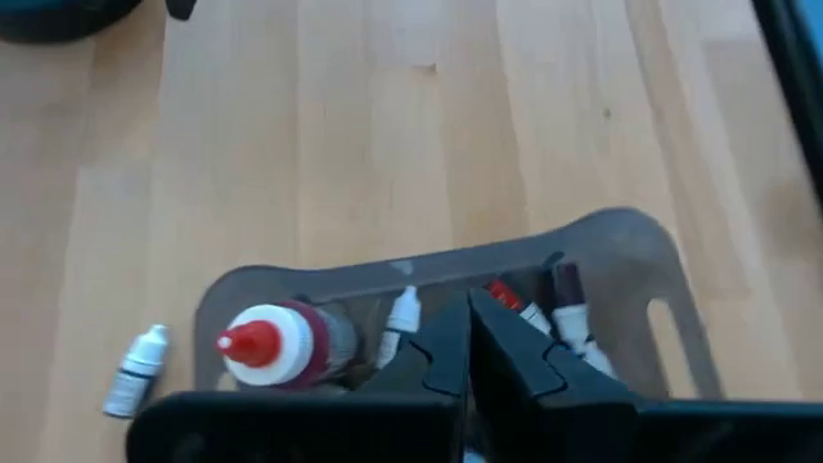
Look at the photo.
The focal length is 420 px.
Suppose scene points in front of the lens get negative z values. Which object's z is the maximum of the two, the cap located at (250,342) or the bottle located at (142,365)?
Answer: the cap
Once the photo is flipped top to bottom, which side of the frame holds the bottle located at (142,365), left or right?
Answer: left
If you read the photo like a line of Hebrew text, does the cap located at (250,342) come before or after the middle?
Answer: after
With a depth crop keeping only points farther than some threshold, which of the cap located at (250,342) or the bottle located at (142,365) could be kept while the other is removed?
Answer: the bottle
